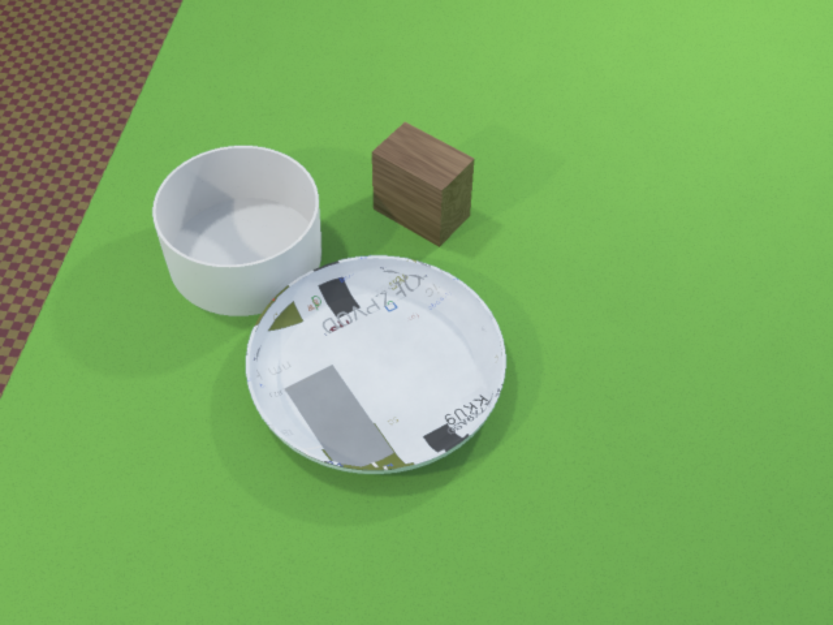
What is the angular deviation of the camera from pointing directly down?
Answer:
about 37 deg
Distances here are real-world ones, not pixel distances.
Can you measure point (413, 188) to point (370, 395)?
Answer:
about 183 mm
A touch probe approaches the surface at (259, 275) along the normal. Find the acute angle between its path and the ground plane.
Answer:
about 1 deg
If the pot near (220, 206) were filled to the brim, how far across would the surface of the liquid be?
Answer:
about 129 mm
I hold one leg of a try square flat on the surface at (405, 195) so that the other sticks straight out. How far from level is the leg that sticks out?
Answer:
about 0 deg
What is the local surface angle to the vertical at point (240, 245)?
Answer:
about 90 deg
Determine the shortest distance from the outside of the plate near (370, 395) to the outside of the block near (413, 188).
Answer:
about 42 mm
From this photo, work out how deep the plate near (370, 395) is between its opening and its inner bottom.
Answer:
about 23 mm
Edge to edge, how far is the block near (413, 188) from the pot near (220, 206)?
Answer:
about 55 mm
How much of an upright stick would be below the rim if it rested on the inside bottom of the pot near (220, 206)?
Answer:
about 61 mm
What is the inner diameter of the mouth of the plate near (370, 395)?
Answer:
about 196 mm
